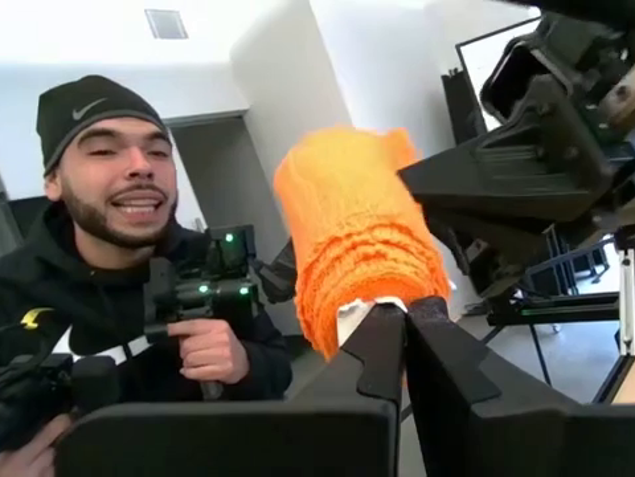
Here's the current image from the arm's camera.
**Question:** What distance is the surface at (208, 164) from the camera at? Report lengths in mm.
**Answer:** 3447 mm

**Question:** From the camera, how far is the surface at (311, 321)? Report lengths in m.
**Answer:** 0.116 m

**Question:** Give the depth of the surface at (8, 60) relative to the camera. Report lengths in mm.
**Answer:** 2891 mm

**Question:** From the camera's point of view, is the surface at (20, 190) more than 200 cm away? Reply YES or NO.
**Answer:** YES

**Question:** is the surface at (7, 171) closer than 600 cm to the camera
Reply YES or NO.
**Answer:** YES

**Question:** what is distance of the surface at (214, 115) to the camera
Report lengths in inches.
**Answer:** 128.8 in

